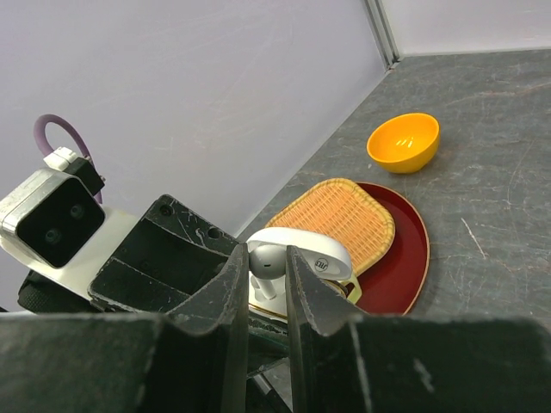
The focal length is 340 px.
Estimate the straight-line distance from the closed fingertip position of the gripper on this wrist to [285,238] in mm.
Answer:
13

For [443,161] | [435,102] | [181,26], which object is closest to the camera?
[443,161]

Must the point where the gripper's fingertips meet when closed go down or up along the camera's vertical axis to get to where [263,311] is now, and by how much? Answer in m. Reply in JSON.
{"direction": "down", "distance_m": 0.030}

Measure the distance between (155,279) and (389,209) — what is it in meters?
0.414

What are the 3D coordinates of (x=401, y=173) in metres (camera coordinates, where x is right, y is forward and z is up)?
(0.212, 0.558, 0.056)

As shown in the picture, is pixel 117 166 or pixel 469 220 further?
pixel 117 166

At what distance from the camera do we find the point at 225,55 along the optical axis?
2.078ft

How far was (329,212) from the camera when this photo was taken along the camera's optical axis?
0.562 metres

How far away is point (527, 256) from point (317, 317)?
413mm

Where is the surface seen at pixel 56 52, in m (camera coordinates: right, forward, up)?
(-0.321, 0.491, 0.229)

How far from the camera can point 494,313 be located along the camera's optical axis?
0.359m

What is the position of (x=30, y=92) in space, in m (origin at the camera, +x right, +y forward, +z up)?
(-0.358, 0.489, 0.169)

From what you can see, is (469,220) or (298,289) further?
(469,220)

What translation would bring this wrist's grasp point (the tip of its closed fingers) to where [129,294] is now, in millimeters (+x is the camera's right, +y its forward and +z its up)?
(-72, 22, -24)

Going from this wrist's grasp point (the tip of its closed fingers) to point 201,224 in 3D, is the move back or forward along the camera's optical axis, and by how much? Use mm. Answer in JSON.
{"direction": "forward", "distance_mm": 53}

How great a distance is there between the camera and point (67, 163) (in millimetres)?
198

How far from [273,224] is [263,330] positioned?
1.435ft

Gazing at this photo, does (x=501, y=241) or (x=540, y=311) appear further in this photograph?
(x=501, y=241)

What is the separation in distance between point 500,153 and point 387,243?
0.220 metres

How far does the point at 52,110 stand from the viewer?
0.511 metres

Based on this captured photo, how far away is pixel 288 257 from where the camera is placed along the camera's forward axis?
0.129 metres

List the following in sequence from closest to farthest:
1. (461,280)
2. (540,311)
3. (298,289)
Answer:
(298,289)
(540,311)
(461,280)

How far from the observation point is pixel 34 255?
0.175m

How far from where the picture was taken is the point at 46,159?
0.205 meters

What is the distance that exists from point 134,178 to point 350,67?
0.558m

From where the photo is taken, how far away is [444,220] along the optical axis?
46.2 cm

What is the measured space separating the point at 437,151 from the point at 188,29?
0.473 meters
